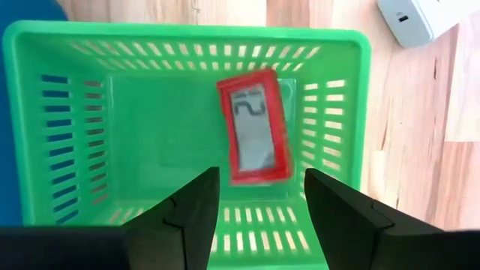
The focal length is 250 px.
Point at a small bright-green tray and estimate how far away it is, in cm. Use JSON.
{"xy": [181, 112], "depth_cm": 16.0}
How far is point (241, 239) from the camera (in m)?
0.13
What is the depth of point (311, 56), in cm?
12.4
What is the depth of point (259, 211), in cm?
15.7
